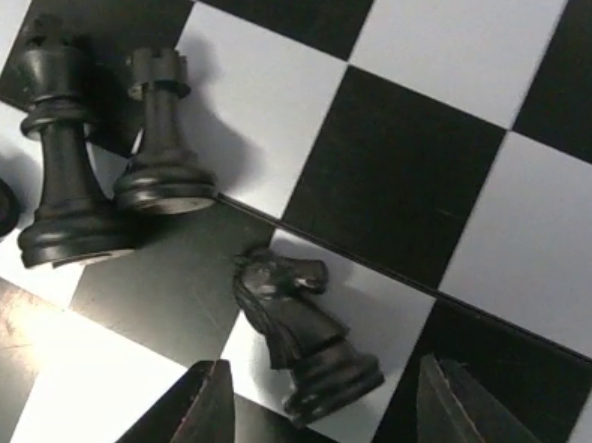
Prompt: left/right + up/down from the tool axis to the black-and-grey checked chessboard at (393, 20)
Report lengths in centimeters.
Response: Right: 1.2 cm; up: 5.3 cm.

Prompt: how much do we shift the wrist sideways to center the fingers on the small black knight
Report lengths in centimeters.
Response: Left: 0.5 cm.

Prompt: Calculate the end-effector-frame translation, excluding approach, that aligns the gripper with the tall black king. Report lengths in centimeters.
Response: Left: 4.5 cm; up: 3.0 cm.

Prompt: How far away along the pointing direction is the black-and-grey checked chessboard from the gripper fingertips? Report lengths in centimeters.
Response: 3.8 cm.

